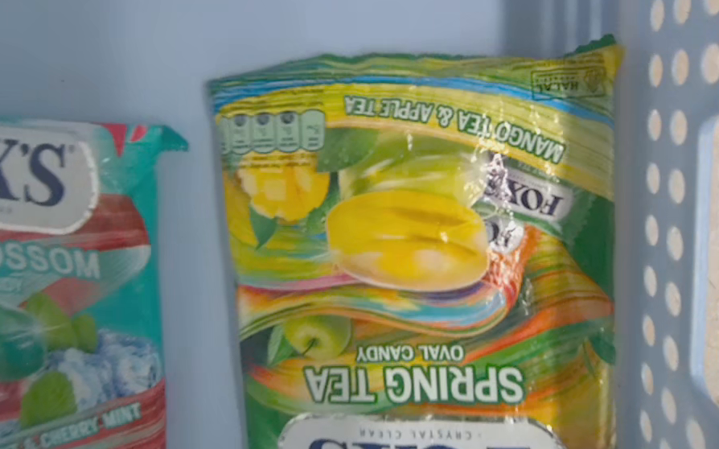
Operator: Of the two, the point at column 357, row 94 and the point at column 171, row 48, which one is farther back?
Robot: The point at column 171, row 48 lies farther out.
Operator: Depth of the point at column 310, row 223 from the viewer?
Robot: Its depth is about 6.5 inches.
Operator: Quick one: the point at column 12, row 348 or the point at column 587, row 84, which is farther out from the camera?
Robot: The point at column 12, row 348 is more distant.
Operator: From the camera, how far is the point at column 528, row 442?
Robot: The camera is 6.7 inches from the point at column 528, row 442.
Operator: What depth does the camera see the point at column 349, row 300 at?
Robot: Roughly 6.7 inches.
